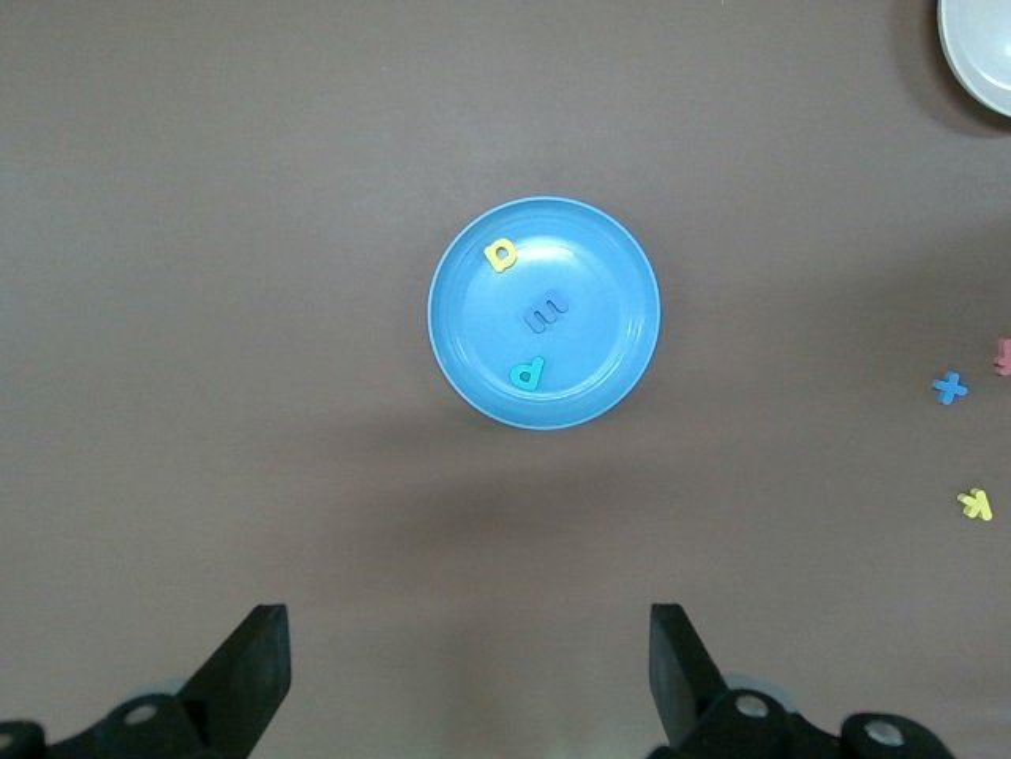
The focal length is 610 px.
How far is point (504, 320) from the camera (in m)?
0.54
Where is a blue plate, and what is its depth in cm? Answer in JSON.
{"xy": [545, 296], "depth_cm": 53.2}
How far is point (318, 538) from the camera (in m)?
0.58
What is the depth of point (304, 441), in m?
0.56
